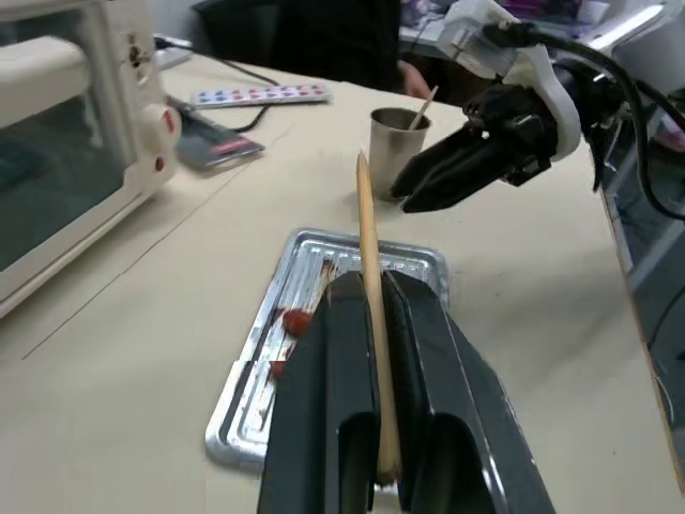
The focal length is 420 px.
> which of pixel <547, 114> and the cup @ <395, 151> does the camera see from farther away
the cup @ <395, 151>
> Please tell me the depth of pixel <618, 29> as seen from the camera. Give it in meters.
0.276 meters
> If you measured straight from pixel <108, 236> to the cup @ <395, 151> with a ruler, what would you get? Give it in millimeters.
282 millimeters
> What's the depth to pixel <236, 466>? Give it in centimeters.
22.5 centimeters
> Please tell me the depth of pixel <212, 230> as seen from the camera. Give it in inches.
15.3 inches
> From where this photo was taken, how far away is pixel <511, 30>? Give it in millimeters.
246 millimeters
